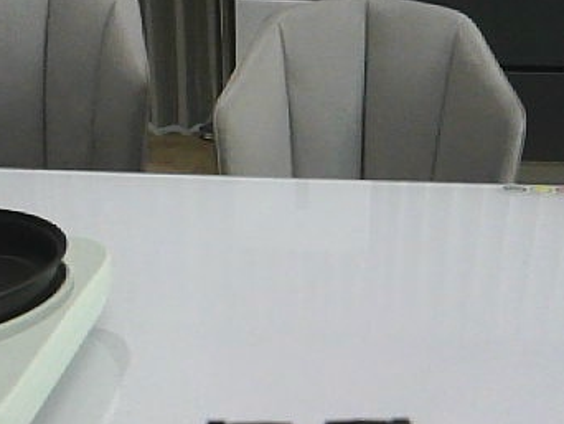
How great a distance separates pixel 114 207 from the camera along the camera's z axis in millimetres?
829

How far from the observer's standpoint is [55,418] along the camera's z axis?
1.533 feet

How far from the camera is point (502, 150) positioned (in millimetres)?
1238

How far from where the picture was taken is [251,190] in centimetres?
89.0

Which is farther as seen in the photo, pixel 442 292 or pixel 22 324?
pixel 442 292

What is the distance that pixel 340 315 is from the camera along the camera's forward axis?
59.7 centimetres

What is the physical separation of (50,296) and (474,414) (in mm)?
260

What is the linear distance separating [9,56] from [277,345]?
127.0 centimetres

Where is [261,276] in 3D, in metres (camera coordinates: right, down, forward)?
(-0.017, 0.053, 0.665)

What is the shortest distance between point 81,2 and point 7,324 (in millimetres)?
1292

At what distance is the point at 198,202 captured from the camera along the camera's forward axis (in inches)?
33.45

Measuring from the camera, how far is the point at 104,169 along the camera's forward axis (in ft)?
5.292

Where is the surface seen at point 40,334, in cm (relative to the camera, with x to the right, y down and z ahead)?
(-13.1, 6.7, 44.2)

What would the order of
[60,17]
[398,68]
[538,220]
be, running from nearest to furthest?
[538,220] → [398,68] → [60,17]

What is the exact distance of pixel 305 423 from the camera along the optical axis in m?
0.464

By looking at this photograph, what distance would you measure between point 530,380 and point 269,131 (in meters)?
0.855

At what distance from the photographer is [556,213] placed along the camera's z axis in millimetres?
829

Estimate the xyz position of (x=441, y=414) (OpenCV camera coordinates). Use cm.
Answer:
(9.4, 12.0, 47.4)

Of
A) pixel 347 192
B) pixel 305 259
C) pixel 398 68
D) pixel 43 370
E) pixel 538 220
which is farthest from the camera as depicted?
pixel 398 68

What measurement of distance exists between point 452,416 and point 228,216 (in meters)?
0.385

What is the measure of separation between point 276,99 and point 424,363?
0.843m

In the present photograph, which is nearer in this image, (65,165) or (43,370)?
(43,370)

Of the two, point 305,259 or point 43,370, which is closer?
point 43,370
